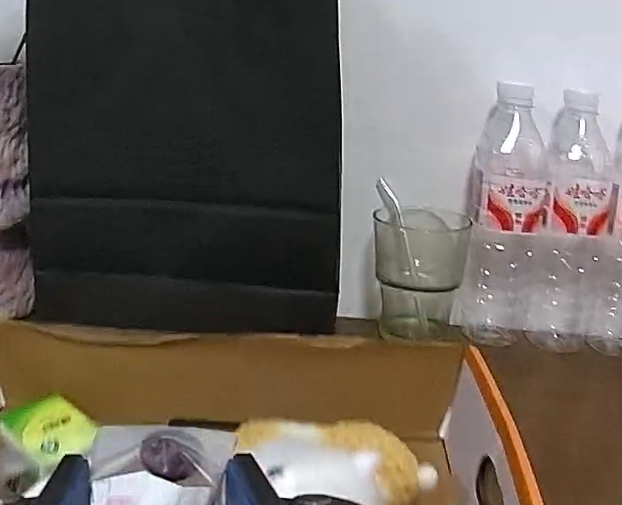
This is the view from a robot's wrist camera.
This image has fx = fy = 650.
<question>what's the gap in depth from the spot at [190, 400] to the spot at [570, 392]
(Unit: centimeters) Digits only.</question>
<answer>8.5</answer>
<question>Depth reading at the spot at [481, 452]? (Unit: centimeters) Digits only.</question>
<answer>34.0</answer>
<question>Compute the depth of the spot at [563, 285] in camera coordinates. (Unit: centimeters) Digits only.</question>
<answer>55.6</answer>
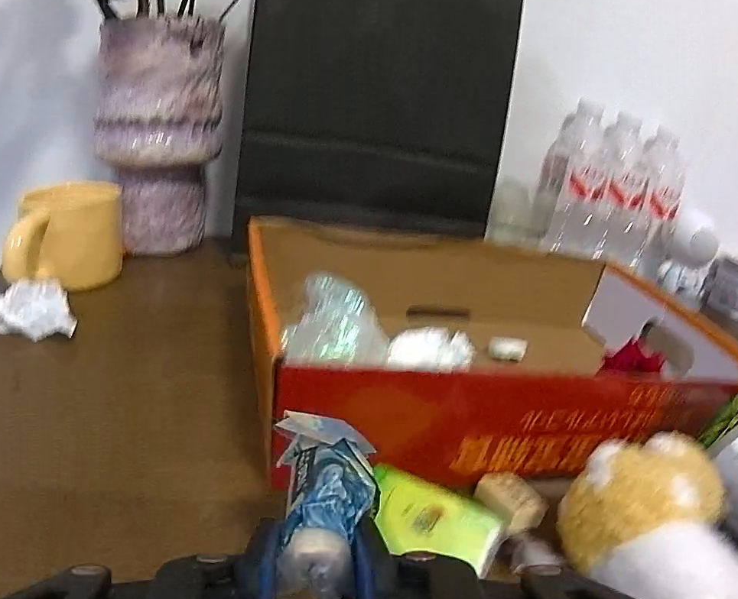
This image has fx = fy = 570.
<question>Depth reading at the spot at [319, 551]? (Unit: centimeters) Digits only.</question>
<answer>11.5</answer>
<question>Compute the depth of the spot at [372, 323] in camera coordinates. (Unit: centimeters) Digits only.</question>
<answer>32.8</answer>
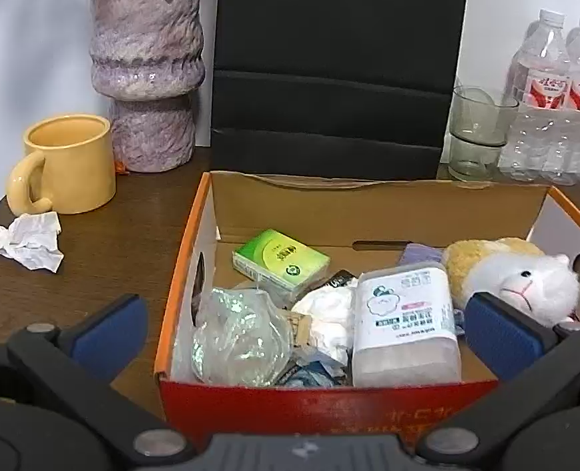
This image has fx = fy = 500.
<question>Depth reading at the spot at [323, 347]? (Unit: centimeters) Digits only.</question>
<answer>33.0</answer>
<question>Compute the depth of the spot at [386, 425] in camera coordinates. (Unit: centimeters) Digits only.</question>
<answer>25.9</answer>
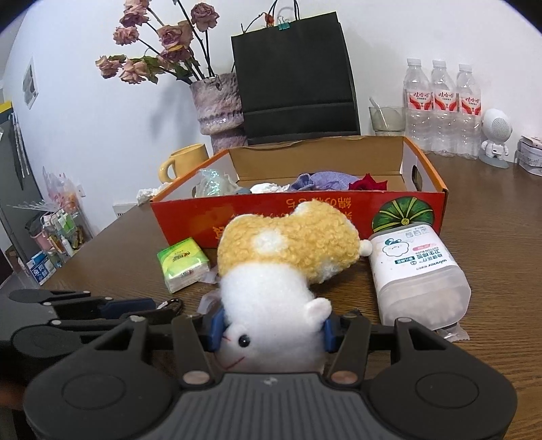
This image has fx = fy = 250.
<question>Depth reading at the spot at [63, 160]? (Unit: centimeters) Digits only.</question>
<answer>119.3</answer>
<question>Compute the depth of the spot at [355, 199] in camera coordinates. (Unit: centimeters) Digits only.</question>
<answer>20.8</answer>
